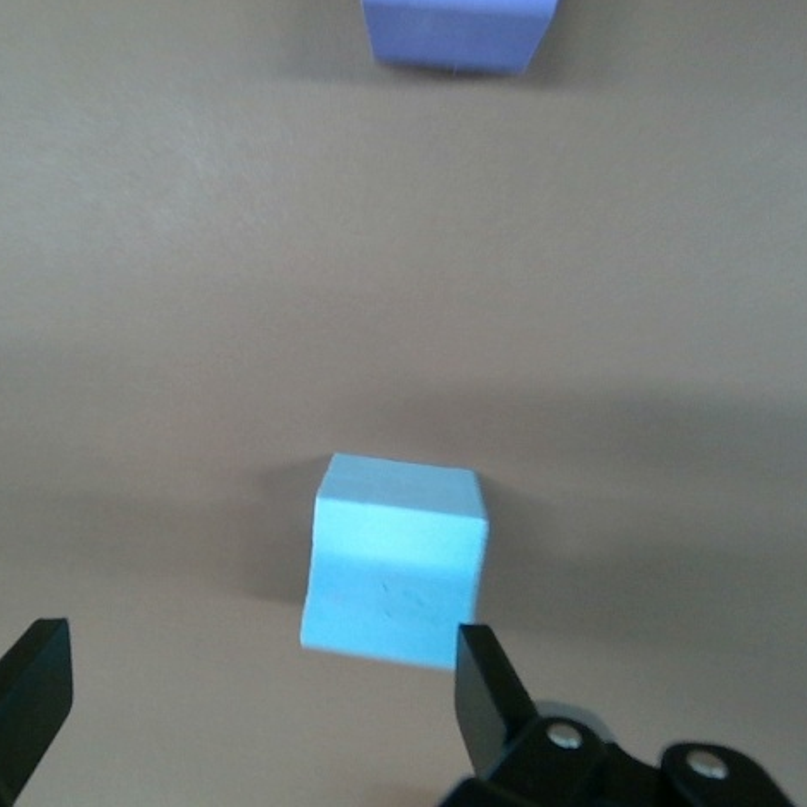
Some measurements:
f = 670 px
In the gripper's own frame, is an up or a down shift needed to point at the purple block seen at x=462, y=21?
You'd move up.
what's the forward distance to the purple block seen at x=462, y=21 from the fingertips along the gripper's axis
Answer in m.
0.068 metres.
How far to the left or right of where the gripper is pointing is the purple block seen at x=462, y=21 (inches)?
2.3 inches right, more or less.
